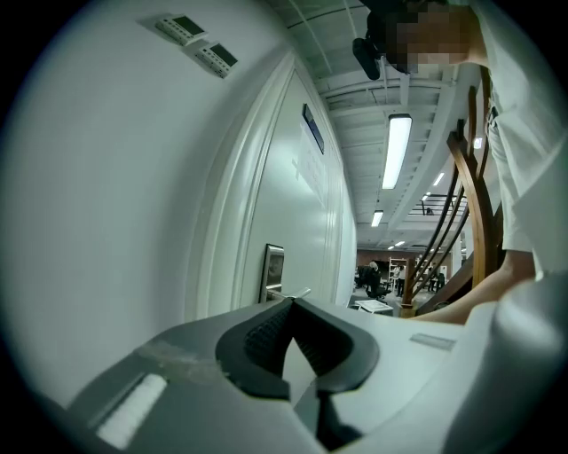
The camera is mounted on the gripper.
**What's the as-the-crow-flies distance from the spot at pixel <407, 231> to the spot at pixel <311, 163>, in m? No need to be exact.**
About 4.56 m

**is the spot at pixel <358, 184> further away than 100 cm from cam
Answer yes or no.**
Yes

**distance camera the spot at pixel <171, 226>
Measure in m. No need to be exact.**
About 0.14 m

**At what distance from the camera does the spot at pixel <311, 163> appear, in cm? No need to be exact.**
About 58 cm

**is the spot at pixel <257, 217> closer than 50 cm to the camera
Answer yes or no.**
Yes

